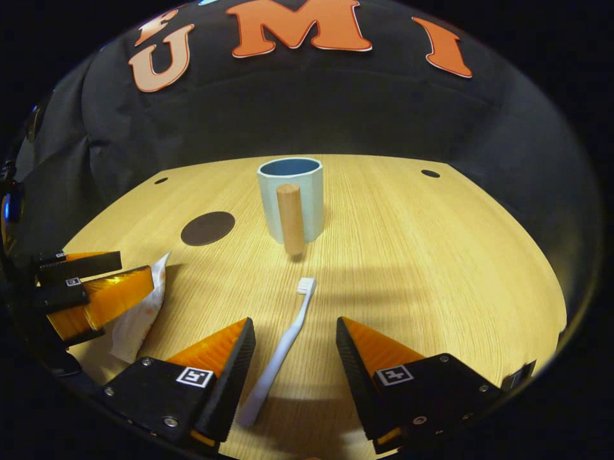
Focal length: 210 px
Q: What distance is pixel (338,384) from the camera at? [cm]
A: 10.9
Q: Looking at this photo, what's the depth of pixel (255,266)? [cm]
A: 21.6
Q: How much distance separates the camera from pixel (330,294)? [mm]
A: 181
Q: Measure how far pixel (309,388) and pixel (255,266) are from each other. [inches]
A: 5.9
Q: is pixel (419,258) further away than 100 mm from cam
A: Yes
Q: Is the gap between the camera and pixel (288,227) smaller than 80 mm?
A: No
